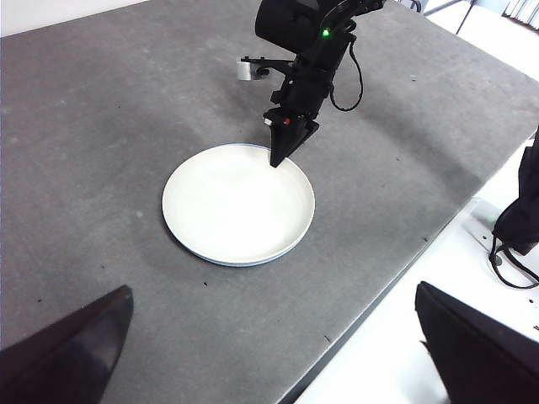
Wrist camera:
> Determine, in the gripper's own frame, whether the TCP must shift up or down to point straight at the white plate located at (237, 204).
down
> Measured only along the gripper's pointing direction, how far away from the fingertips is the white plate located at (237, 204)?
0.400 m
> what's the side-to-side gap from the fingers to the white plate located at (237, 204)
left by 0.055 m
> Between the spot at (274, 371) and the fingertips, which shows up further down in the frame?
the spot at (274, 371)
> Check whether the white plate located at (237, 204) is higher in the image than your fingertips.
yes
